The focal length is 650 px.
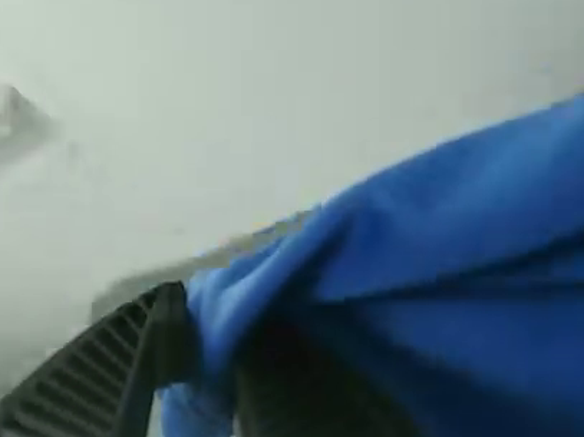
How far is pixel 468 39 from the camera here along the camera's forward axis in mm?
547

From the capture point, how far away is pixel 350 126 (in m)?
0.594

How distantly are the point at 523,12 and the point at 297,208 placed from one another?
260mm

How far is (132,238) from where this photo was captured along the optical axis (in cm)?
66.8

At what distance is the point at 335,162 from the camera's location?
0.616 metres

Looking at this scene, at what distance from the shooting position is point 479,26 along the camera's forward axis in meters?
0.540

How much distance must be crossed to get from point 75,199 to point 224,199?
0.151 m

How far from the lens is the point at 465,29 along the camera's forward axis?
1.775 ft

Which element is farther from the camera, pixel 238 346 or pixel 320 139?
pixel 320 139

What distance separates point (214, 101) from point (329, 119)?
104 mm

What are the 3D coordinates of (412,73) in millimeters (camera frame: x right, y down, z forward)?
(102, -123, 565)

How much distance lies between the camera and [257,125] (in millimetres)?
587

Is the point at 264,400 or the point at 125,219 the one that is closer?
the point at 264,400

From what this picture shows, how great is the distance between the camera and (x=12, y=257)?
2.237ft

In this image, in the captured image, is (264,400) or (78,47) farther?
(78,47)

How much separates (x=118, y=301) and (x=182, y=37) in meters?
0.322

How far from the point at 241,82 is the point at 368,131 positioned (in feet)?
0.408

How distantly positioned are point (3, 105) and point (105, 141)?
0.097m

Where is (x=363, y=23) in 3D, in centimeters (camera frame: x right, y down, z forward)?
(5.8, -15.7, 52.9)

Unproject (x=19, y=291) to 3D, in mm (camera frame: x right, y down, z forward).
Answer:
(-307, 83, 714)

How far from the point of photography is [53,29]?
508 mm
